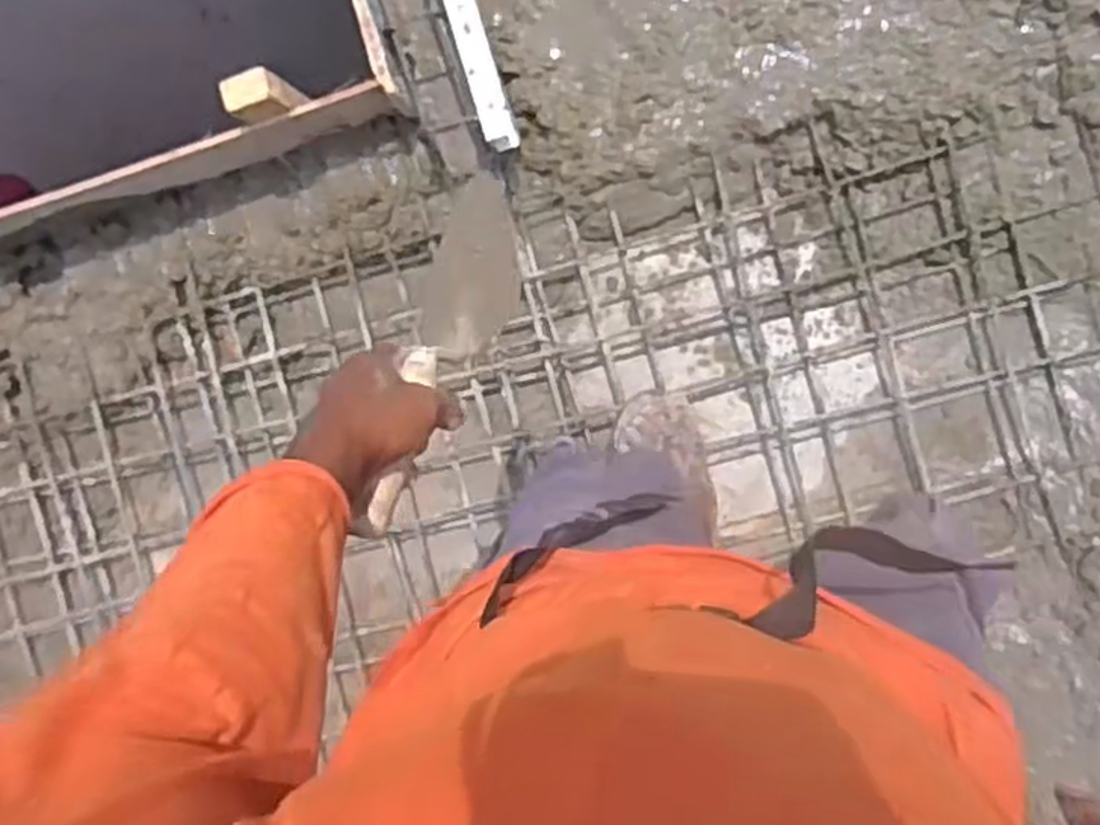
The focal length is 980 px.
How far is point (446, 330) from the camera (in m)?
0.640
